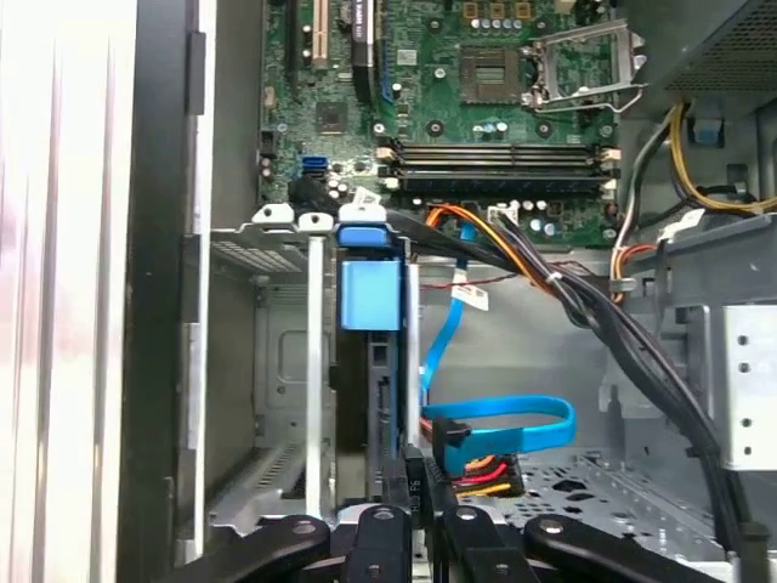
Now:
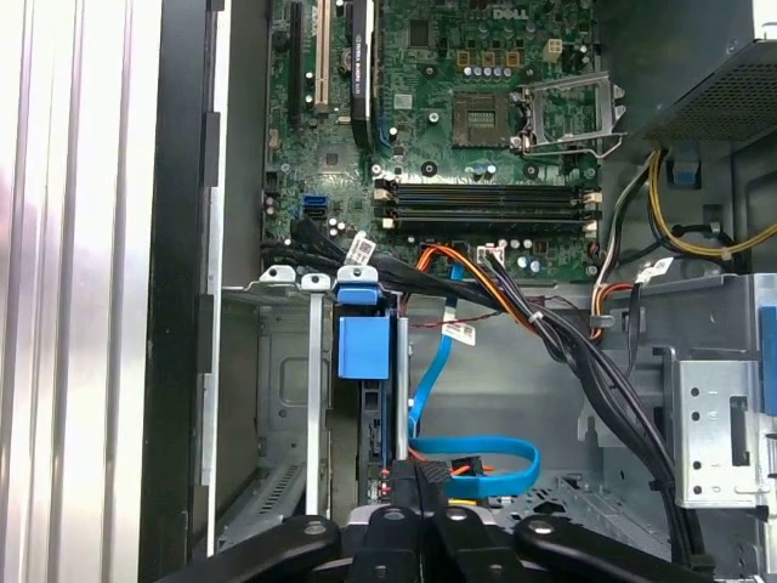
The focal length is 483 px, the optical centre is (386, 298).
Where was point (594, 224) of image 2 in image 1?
[612, 182]
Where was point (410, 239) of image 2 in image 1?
[417, 201]
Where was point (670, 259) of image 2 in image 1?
[700, 211]
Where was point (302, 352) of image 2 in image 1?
[302, 325]
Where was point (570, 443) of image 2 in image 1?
[589, 417]
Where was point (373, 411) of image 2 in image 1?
[381, 367]
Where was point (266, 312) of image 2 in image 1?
[263, 282]
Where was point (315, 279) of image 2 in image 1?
[314, 219]
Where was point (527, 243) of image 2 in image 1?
[541, 204]
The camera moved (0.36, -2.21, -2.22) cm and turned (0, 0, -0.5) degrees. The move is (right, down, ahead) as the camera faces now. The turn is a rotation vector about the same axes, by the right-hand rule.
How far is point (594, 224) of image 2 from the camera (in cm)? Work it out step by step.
Match in image 1: (612, 182)
Lens distortion: small
Without the rotation = (612, 182) rotated by (0, 0, 0.5) degrees = (613, 184)
Shift in y = 184 - 224 = -40 px
Pixels from centre = 184 - 298 = -114 px
Depth = (focal length * move down - pixels from centre * move ahead) / shift = (483 * (-2.21) - (-114) * (-2.22)) / (-40) = (-1067.43 - 253.08) / (-40) = -1320.51 / (-40) = 33.0 cm
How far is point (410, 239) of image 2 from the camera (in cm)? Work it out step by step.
Match in image 1: (417, 201)
Lens distortion: small
Without the rotation = (417, 201) rotated by (0, 0, 0.5) degrees = (418, 201)
Shift in y = 201 - 239 = -38 px
Pixels from centre = 201 - 298 = -97 px
Depth = (focal length * move down - pixels from centre * move ahead) / shift = (483 * (-2.21) - (-97) * (-2.22)) / (-38) = (-1067.43 - 215.34) / (-38) = -1282.77 / (-38) = 33.8 cm
